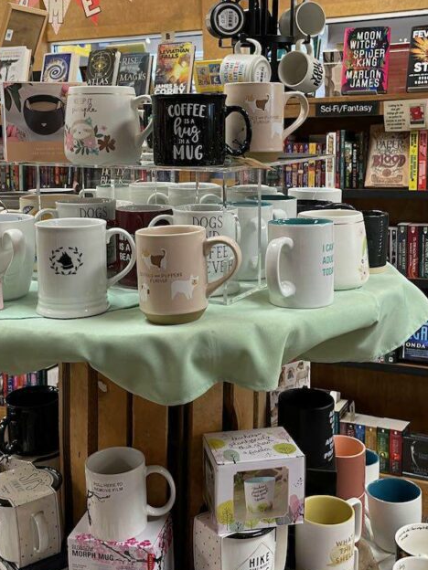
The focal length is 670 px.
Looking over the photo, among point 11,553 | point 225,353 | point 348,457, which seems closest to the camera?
point 225,353

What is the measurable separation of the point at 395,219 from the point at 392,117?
0.53 metres

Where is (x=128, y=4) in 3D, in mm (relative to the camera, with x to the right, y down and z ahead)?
(-674, -2212, 5081)

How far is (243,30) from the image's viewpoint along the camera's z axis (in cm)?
157

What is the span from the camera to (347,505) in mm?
1333

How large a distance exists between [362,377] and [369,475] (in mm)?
1567

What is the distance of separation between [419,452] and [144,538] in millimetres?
1986

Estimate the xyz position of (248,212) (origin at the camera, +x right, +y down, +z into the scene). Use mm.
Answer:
(58, -123, 1124)

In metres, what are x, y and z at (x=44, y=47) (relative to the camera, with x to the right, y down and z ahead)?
(-1.42, -1.99, 5.44)

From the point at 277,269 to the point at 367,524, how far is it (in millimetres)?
839

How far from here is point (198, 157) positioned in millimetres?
1022

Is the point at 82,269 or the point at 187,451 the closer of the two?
the point at 82,269

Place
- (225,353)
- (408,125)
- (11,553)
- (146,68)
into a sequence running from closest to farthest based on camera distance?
1. (225,353)
2. (11,553)
3. (146,68)
4. (408,125)

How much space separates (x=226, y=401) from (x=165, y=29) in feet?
14.2

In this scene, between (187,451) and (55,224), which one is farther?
(187,451)

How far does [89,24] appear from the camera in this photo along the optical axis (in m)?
5.28

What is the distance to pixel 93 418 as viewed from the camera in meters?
1.27

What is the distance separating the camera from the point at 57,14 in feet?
8.80

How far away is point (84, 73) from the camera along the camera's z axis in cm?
214

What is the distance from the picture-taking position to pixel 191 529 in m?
1.27

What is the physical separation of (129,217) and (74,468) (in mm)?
523

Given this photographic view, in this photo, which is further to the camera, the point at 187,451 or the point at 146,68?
the point at 146,68

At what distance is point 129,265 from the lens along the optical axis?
3.40ft
